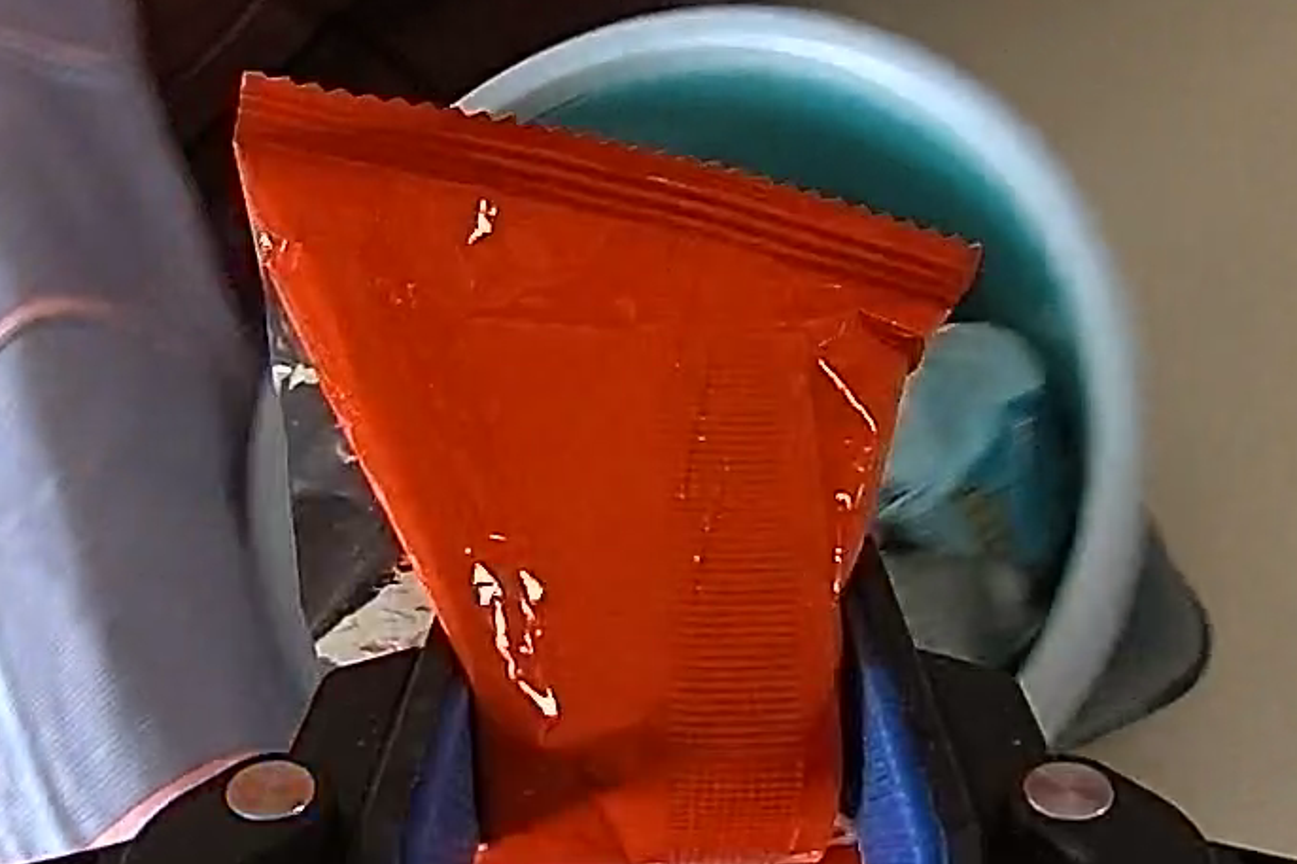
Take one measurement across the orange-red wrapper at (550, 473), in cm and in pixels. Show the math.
True span: about 6.3 cm
Opposite edges: (483, 818), (615, 145)
Span in pixels = sqrt((615 - 483)^2 + (818 - 145)^2) = 686 px
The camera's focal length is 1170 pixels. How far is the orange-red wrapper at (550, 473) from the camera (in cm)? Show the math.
Depth = focal length * true span / span in pixels = 1170 * 6.3 / 686 = 10.7 cm
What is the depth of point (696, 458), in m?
0.103
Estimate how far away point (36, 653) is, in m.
0.245
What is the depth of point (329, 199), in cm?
10.2
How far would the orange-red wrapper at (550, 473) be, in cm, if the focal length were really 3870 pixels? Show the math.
Depth = focal length * true span / span in pixels = 3870 * 6.3 / 686 = 35.5 cm
